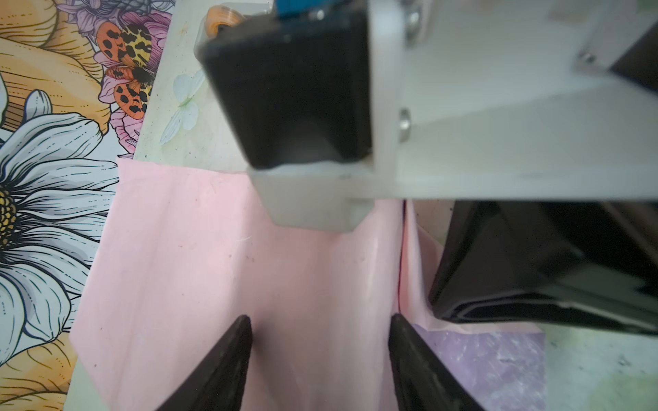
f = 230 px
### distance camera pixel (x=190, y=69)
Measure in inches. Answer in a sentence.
It's roughly 13.3 in from the lens.

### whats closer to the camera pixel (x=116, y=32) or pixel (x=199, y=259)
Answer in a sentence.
The closer one is pixel (x=199, y=259).

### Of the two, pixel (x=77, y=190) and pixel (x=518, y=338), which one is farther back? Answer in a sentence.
The farther one is pixel (x=77, y=190).

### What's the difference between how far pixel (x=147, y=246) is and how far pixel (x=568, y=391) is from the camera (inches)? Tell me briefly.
1.6 in.

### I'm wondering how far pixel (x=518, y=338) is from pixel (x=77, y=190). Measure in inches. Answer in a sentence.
That's roughly 20.5 in.

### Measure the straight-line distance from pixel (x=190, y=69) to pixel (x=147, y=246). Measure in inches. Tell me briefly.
Estimated: 11.5 in.

